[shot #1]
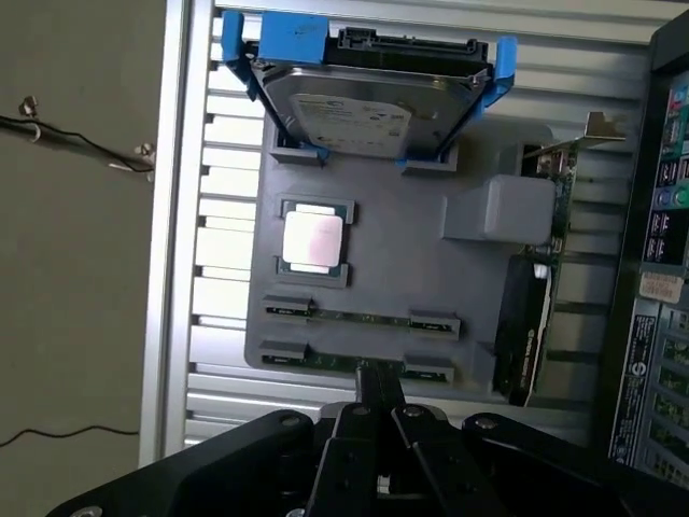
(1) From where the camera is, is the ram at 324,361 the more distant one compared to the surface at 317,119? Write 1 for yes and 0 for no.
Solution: 1
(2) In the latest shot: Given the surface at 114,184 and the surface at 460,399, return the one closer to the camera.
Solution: the surface at 460,399
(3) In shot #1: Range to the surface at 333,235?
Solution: around 12.2 in
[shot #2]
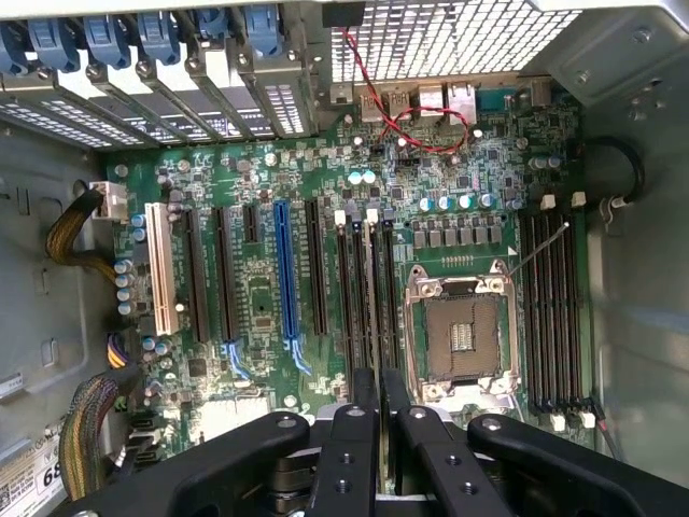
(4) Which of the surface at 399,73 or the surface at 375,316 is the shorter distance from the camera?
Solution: the surface at 399,73
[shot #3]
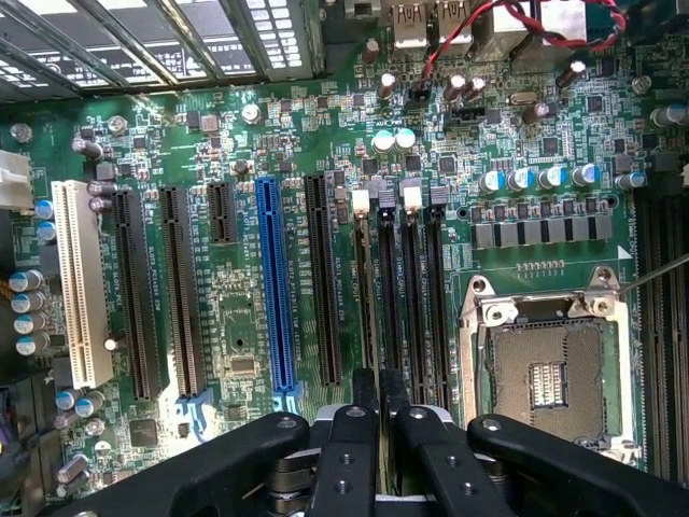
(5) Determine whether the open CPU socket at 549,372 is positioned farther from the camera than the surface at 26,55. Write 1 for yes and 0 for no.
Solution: 1
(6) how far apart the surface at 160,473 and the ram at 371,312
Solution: around 4.6 in
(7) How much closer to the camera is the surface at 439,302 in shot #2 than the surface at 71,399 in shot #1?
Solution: 37.2 in
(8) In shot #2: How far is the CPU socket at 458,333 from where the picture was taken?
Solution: around 11.5 in
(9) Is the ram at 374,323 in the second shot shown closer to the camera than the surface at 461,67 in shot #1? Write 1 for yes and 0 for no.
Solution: 0
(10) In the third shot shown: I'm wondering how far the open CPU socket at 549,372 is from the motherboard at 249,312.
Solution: around 5.4 in
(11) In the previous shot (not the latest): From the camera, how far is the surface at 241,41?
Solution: around 6.8 in
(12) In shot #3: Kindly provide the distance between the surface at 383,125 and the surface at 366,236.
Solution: around 2.0 in
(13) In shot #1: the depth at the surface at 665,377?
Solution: around 11.6 in
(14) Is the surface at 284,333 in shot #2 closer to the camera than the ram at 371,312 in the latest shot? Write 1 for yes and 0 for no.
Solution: 0
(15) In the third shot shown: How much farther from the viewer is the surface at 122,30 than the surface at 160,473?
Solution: around 2.2 in
